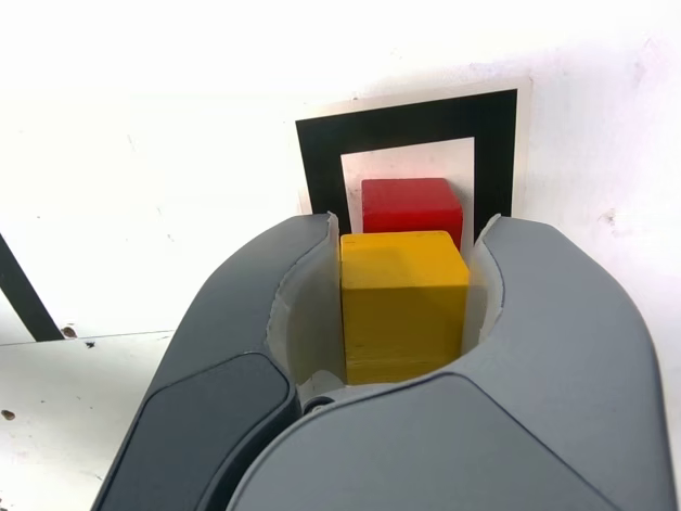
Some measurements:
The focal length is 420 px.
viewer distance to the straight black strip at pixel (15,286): 10 inches
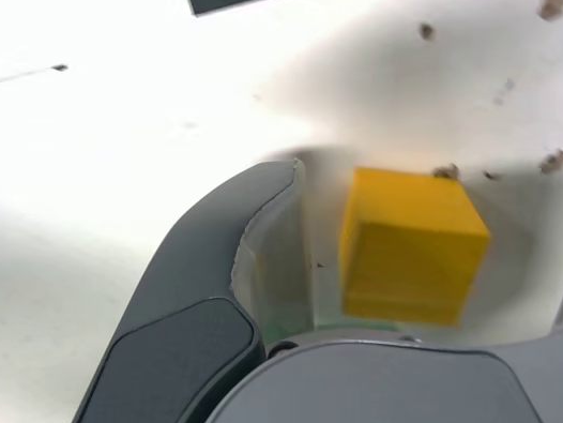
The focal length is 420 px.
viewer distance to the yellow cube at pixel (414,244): 5 inches
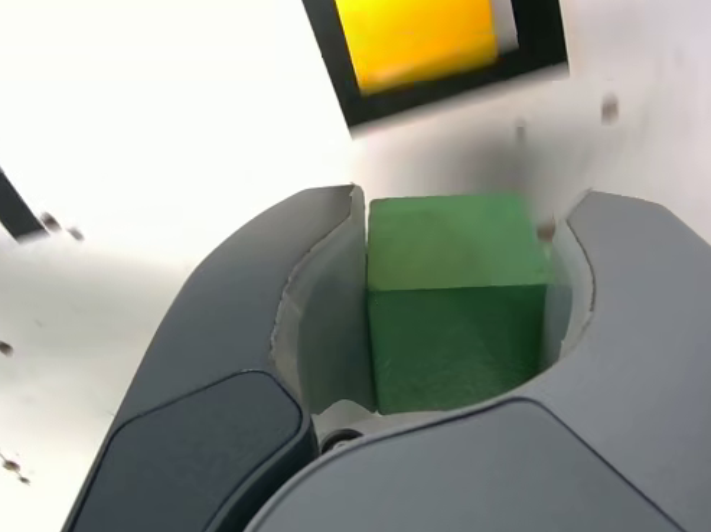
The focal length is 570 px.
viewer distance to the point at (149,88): 10 inches
